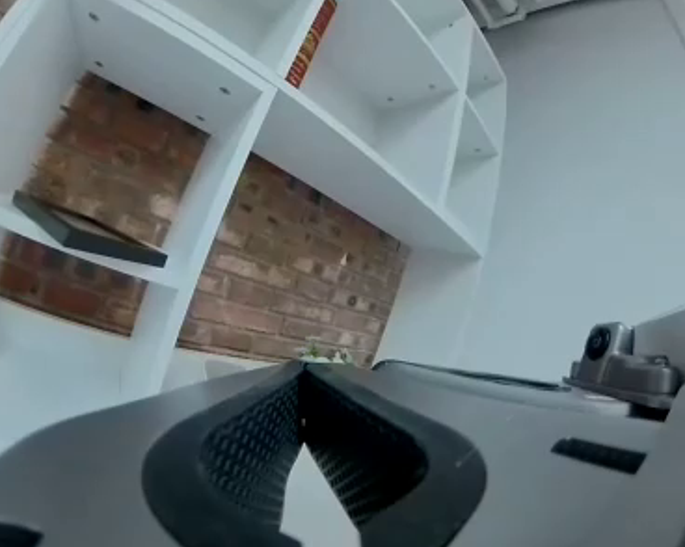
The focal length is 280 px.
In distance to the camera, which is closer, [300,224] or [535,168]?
[300,224]

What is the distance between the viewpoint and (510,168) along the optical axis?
114.3 centimetres

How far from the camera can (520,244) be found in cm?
106.9

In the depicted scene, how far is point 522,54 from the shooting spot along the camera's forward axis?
1156 mm

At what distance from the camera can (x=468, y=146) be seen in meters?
0.81

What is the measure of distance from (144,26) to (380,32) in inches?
19.39

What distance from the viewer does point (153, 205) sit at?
1.576 ft

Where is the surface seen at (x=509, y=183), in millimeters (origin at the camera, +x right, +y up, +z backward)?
(748, 376, -1140)

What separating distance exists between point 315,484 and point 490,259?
1052 mm

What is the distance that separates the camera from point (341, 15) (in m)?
0.45

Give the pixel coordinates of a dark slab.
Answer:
(88, 229)

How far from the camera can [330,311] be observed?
865 mm

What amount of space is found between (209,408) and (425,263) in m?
0.91

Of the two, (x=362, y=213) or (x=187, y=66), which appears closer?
(x=187, y=66)

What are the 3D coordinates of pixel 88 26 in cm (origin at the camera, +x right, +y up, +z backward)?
(-30.4, 29.6, -17.7)

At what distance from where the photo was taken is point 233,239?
0.61m

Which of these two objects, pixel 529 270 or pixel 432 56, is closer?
pixel 432 56

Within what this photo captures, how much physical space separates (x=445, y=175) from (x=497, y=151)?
373 millimetres
